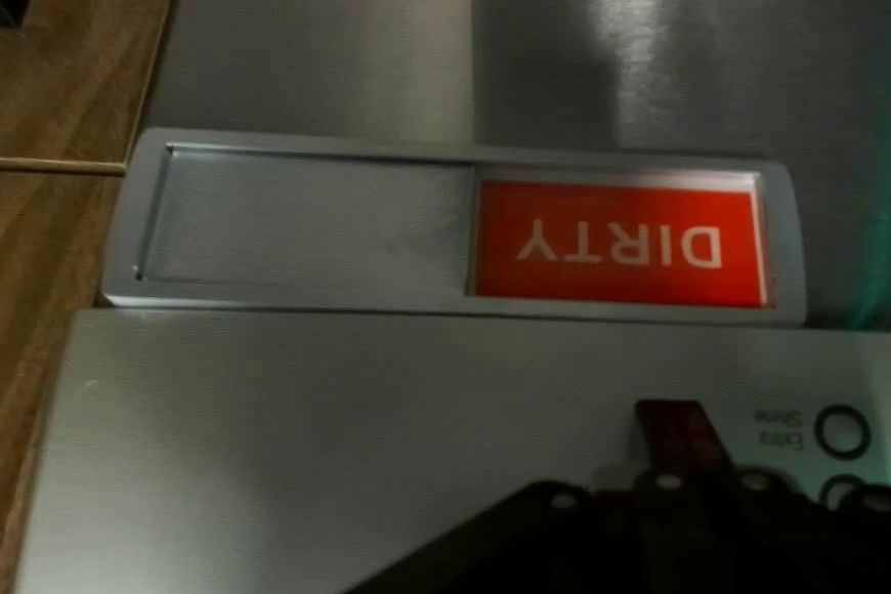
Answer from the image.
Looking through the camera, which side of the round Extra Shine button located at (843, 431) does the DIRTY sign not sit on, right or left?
right
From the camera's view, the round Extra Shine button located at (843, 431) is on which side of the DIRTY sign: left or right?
right
